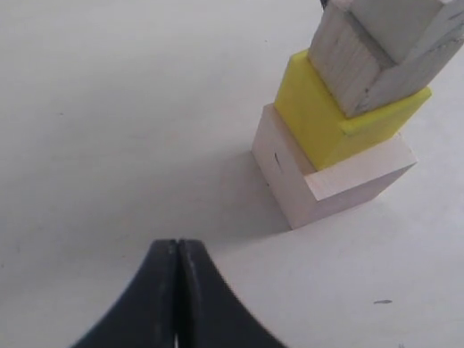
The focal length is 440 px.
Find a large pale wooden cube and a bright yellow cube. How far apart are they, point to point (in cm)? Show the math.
Large pale wooden cube: at (409, 2), depth ≈ 18.8 cm
Bright yellow cube: at (330, 137), depth ≈ 26.8 cm
Gap in the image plane ≈ 5.4 cm
Depth gap = 26.8 − 18.8 = 8.0 cm
Total distance = √(gap in the image plane² + depth gap²) = √(5.4² + 8.0²) = 9.7 cm
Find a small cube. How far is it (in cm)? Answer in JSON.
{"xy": [310, 195], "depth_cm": 30.6}
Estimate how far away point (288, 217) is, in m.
0.366
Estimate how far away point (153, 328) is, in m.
0.075
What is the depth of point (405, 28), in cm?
19.8
